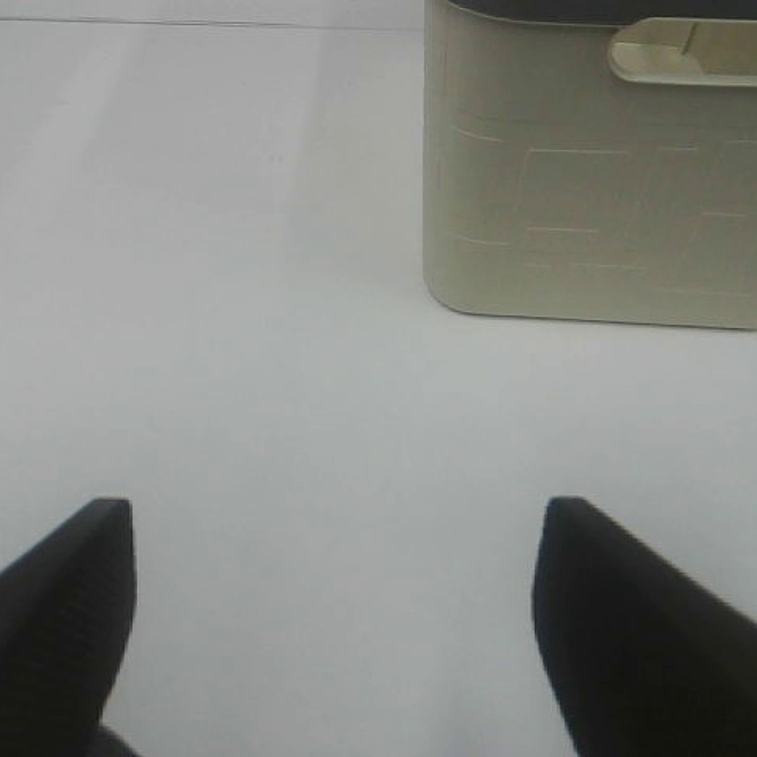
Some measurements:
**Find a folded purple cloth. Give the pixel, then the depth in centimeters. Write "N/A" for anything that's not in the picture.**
N/A

